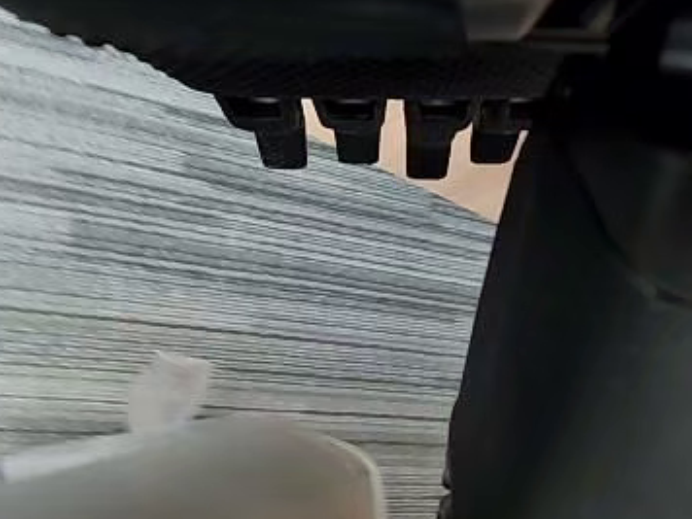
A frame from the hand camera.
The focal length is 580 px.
depth separation pixel x=249, y=53 to pixel x=259, y=407: 43.4 centimeters
depth separation pixel x=376, y=96 to pixel x=183, y=172: 43.9 centimeters
depth of pixel x=276, y=385: 50.6 centimeters
distance from camera to pixel x=343, y=313: 54.1 centimeters
